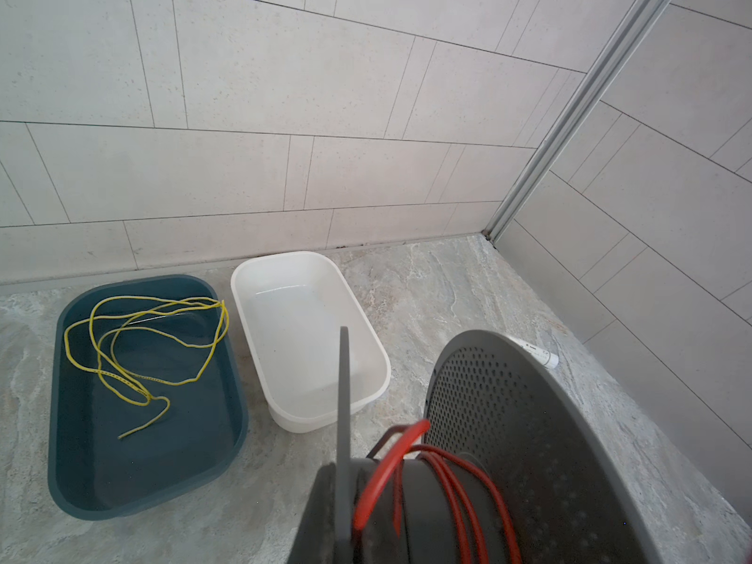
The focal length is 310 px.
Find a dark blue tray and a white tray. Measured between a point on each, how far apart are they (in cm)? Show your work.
Dark blue tray: at (111, 476), depth ~ 31.7 cm
White tray: at (295, 300), depth ~ 51.0 cm
Gap across the image ~ 22.9 cm
Depth gap = 51.0 - 31.7 = 19.3 cm
Distance = sqrt(gap across the image**2 + depth gap**2) = sqrt(22.9**2 + 19.3**2) = 29.9 cm
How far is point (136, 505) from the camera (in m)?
0.262
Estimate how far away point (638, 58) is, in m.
0.540
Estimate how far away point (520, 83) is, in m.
0.542
